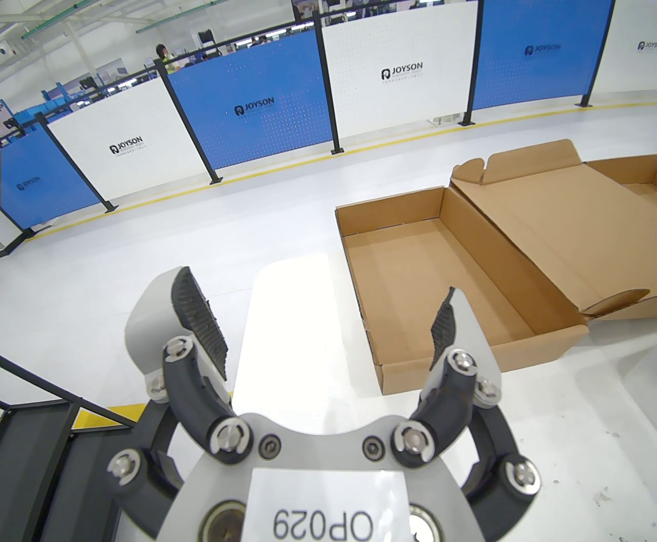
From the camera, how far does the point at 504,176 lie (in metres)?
0.457

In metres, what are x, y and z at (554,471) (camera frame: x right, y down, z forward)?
(0.217, 0.180, 0.200)

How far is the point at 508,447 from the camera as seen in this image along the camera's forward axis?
0.222 ft

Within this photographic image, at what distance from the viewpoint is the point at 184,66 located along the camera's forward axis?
85.64 inches

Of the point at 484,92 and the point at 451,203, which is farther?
the point at 484,92

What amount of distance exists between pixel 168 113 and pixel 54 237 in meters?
1.854

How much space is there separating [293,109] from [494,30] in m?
2.027

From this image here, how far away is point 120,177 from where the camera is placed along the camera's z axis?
2.586 metres

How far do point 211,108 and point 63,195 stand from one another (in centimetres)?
189.7

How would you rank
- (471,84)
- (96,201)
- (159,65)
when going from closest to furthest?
(159,65)
(471,84)
(96,201)

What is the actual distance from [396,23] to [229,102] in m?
1.702

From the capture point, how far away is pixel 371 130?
2711mm

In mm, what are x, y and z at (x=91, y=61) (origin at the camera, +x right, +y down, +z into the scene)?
(-2847, -2676, 2731)

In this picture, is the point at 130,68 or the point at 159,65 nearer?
the point at 159,65

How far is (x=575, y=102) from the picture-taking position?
98.95 inches

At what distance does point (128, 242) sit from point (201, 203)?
73.6 centimetres

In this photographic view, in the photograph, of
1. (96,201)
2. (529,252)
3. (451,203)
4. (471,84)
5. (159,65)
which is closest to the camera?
(529,252)

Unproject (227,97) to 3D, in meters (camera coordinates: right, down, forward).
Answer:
(-0.907, -1.780, 2.381)

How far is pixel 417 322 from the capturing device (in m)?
0.337

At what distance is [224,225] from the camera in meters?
2.042

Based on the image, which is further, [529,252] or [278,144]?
[278,144]

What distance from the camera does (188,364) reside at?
75mm

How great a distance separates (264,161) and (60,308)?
2331mm
